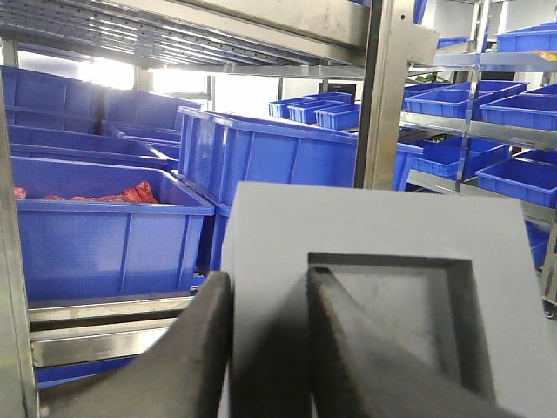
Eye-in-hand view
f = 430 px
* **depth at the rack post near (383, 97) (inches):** 30.2
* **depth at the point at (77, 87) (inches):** 72.7
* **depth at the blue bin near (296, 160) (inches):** 33.0
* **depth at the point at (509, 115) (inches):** 100.1
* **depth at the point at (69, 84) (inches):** 71.9
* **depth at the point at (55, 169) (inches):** 37.1
